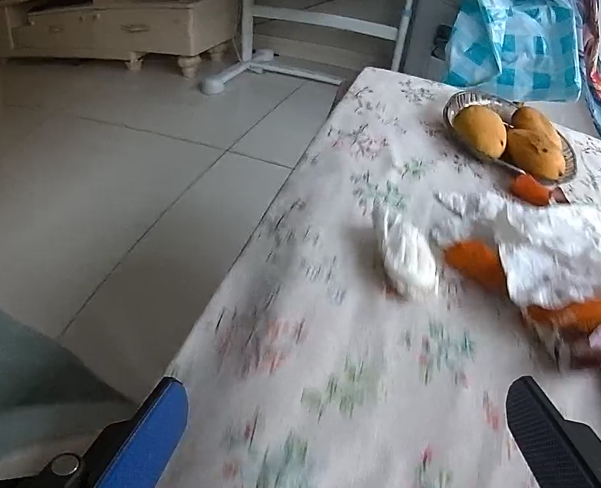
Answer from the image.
| viewer distance to the spot at pixel (190, 81) (inches) | 55.7 |
| the spot at pixel (187, 451) depth (inches) | 6.1 |
| true distance the spot at pixel (48, 228) to the spot at pixel (190, 81) (inches) | 32.1 |
| the spot at pixel (380, 396) camera depth (inches) | 7.0 |
| line length the spot at pixel (107, 279) to the spot at pixel (187, 451) (inches) | 27.9 |
| the spot at pixel (107, 279) z-depth (inches) | 30.3 |
| the spot at pixel (255, 385) observed depth (inches) | 7.0 |
| the spot at pixel (380, 396) → the spot at pixel (255, 385) length (inches) | 2.3 |
